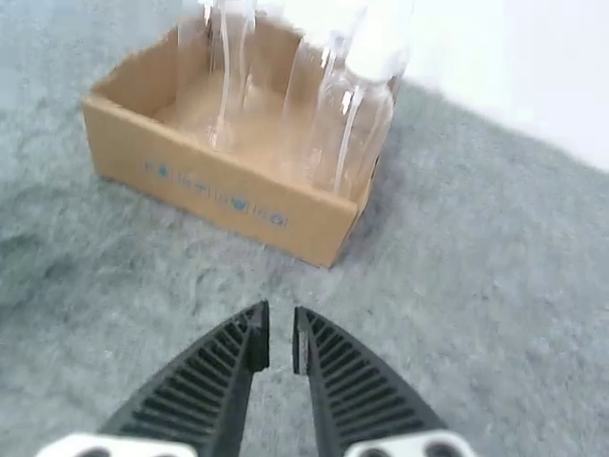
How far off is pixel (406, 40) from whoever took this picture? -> 41.3cm
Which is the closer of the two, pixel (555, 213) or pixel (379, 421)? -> Pixel (379, 421)
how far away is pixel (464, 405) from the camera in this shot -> 22.1cm
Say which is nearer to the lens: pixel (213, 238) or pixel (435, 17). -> Pixel (213, 238)
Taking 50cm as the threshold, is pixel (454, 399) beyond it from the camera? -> No
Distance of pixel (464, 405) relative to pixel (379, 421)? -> 16.1cm
